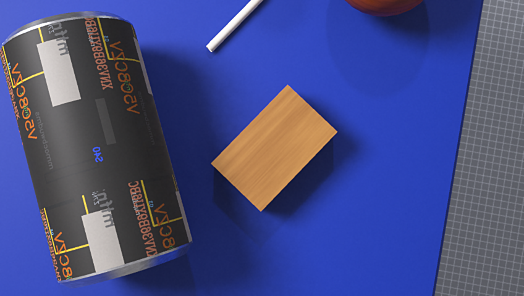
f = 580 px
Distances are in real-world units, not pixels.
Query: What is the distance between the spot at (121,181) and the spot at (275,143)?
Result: approx. 8.4 centimeters
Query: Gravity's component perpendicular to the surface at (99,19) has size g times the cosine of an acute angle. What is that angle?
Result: approx. 44°
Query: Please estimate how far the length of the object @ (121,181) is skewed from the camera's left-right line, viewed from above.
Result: approx. 74°
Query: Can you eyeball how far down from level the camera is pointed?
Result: approx. 86°
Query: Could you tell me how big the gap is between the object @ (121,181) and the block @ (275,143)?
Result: approx. 2.0 centimeters
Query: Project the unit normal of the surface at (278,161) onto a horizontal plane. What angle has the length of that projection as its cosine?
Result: approx. 90°
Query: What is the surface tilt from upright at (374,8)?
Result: approx. 8°
